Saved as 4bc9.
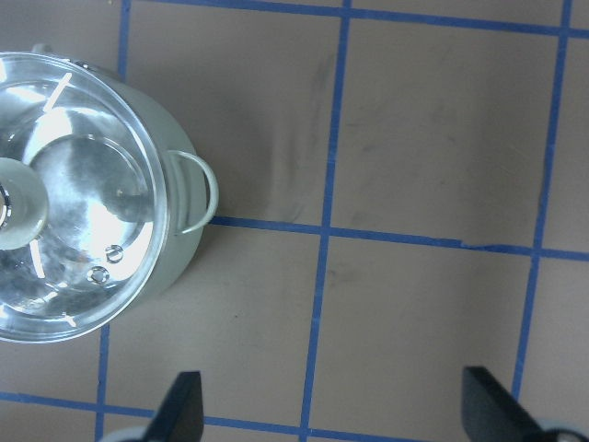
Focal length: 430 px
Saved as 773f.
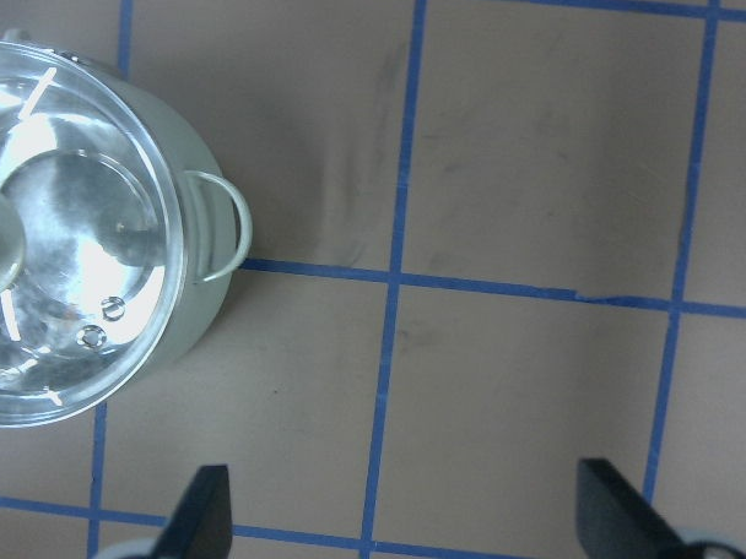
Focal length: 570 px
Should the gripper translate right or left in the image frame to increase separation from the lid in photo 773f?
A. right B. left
A
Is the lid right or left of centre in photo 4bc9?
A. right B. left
B
